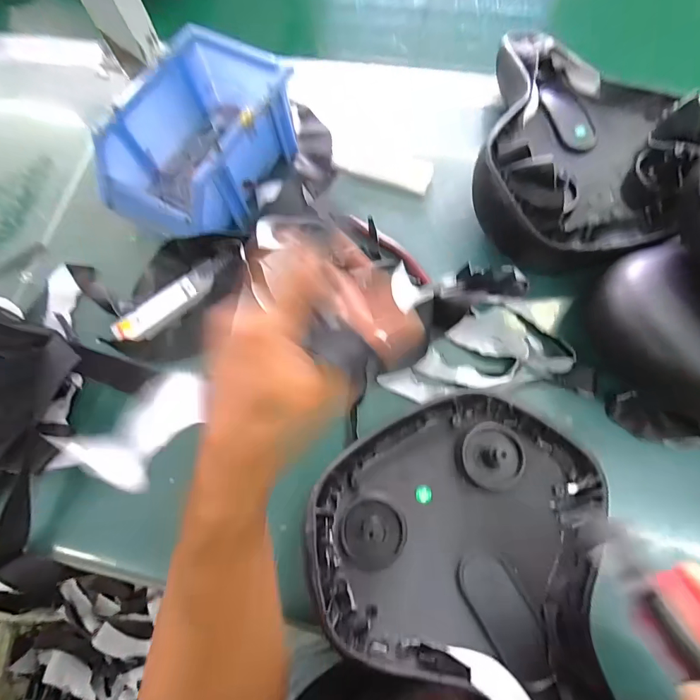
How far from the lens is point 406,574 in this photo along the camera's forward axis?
0.248 metres

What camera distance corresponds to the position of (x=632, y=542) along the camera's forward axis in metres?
0.291

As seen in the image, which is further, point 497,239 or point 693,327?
point 497,239

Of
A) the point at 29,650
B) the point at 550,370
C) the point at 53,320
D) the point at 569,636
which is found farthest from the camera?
the point at 29,650

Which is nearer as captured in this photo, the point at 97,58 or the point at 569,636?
the point at 569,636

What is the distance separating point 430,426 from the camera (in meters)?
0.283

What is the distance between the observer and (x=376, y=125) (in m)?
0.454

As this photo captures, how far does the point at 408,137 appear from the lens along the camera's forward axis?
44.9 cm

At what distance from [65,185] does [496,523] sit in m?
0.515

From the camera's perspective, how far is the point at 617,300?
296 mm

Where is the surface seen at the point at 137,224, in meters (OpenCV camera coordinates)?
(-0.199, -0.118, 0.380)

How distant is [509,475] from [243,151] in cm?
33.4

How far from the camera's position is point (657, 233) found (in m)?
0.319

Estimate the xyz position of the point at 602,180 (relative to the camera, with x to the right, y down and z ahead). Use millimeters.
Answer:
(210, -141, 337)

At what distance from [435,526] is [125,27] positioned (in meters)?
0.573

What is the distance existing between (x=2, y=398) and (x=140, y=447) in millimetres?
203

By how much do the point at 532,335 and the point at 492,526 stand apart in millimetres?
161

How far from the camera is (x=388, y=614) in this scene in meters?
0.237

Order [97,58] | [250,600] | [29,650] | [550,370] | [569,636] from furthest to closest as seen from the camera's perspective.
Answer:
1. [29,650]
2. [97,58]
3. [550,370]
4. [569,636]
5. [250,600]

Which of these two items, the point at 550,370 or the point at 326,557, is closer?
the point at 326,557

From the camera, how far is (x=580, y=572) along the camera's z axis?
0.767 ft

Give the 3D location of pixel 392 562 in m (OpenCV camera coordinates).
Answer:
(0.027, 0.132, 0.252)

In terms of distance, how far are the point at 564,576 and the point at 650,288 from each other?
0.202 meters
